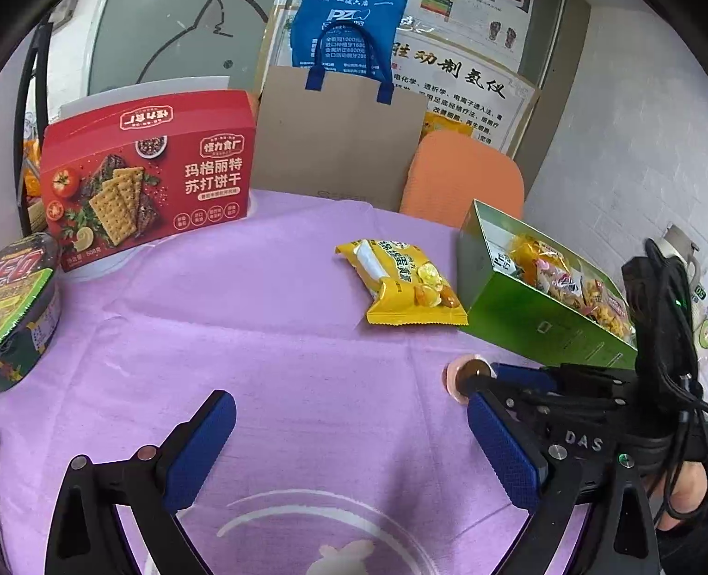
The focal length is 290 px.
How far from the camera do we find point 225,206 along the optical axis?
283mm

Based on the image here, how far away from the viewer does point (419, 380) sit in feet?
0.62

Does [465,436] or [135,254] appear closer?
[465,436]

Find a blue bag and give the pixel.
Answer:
(345, 37)

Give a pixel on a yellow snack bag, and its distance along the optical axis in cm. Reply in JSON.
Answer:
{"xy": [405, 286], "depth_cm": 21.3}

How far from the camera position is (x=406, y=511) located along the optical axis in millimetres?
115

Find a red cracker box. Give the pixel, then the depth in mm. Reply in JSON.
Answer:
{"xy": [146, 180], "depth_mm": 202}

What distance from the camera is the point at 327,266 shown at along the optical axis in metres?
0.27

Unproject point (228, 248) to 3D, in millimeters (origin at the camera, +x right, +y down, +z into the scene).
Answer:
(-120, -39, 255)

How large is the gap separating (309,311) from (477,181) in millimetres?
627

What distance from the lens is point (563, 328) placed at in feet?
0.66

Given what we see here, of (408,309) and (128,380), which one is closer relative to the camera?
(128,380)

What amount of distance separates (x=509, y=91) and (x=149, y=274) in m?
1.14

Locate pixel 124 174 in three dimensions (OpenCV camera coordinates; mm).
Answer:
(-207, -109, 181)

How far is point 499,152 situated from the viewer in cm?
63.8

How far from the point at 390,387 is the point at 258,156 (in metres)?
0.68

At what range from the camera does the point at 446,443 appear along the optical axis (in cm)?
15.4

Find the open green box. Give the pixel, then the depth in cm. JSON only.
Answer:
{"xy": [535, 322], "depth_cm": 21.0}

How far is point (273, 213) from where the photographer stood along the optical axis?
331mm

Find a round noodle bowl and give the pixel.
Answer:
(12, 309)

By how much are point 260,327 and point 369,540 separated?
6.04 inches

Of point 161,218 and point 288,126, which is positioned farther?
point 288,126
